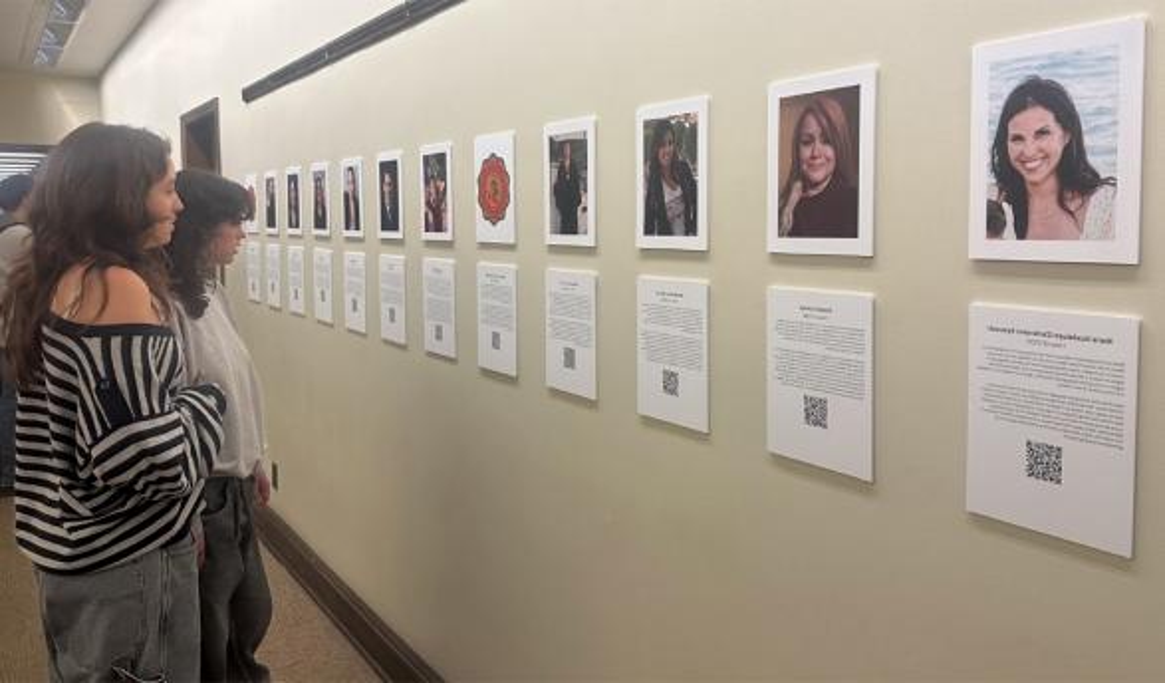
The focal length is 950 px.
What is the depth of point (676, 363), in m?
1.935
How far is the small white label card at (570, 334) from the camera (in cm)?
226.6
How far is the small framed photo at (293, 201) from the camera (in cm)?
416.6
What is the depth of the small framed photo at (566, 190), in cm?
221.7
